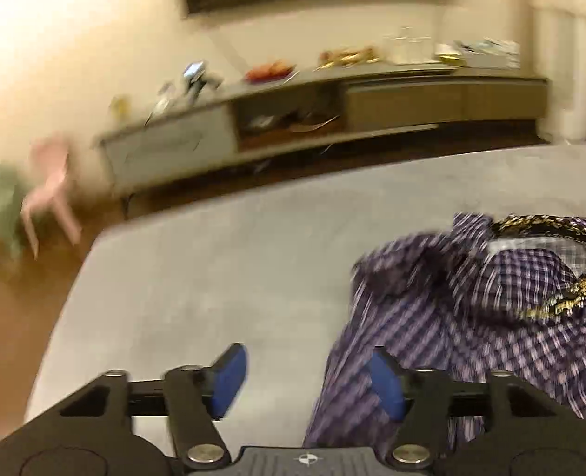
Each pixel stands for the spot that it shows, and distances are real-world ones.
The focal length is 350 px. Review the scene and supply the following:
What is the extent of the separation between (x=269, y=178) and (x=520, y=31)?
6.161 feet

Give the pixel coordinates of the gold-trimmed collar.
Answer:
[559,261]

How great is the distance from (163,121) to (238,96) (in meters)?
0.34

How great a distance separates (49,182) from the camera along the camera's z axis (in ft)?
5.16

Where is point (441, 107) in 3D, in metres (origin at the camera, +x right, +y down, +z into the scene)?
(0.709, -0.653, 1.519)

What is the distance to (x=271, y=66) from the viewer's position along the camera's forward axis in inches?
61.43

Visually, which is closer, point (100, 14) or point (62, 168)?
point (100, 14)

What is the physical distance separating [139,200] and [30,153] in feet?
2.66

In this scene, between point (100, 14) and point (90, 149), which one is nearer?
point (100, 14)

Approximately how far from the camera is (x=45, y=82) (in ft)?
4.78

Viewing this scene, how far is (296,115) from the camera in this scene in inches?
65.36

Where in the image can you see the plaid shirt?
[522, 326]

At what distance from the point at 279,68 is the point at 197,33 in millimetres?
472

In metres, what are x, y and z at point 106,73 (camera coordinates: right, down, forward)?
(-0.990, -0.900, 1.528)

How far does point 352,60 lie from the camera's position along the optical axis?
1.60 meters

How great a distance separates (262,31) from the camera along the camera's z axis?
61.23 inches

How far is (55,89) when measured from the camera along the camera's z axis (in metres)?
1.50

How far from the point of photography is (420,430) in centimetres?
6.4
